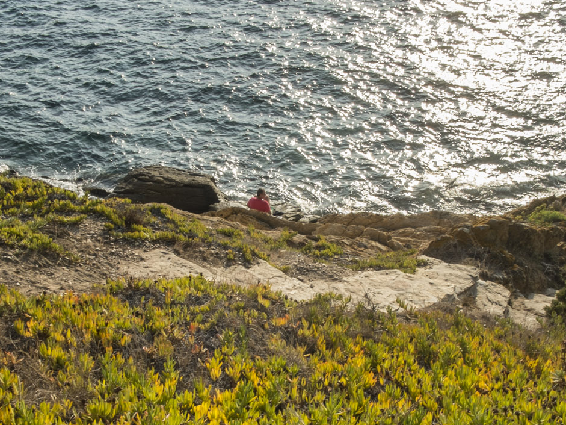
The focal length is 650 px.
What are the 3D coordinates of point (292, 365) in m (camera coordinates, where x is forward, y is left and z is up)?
(6.35, -0.09, -1.50)

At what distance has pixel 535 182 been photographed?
789 inches

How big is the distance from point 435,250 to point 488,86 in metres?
13.1

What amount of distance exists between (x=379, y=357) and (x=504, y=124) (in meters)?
17.8

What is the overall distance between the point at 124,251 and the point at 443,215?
32.2 ft

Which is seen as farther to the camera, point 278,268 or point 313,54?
point 313,54

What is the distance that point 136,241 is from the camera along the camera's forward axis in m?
11.1

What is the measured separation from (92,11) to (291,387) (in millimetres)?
30099

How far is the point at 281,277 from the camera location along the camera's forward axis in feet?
36.3

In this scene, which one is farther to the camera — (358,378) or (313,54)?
(313,54)

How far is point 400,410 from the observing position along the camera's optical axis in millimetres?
5659

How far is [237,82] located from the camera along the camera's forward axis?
83.0 ft

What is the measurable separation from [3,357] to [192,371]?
1.77m

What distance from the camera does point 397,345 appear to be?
7398mm

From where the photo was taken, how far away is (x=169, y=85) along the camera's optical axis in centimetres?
2504

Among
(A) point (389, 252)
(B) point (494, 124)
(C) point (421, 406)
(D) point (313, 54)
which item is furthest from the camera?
(D) point (313, 54)

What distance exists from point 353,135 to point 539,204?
6.94 m

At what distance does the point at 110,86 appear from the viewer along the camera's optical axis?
2481cm

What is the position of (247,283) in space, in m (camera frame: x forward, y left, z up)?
(10.39, 0.58, -1.14)

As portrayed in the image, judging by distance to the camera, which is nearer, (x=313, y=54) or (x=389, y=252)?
(x=389, y=252)

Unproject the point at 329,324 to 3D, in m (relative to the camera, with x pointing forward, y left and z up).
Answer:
(7.76, -0.55, -1.34)

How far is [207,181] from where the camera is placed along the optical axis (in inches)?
723

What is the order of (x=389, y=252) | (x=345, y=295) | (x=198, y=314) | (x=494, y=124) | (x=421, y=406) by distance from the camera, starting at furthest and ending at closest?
(x=494, y=124) → (x=389, y=252) → (x=345, y=295) → (x=198, y=314) → (x=421, y=406)
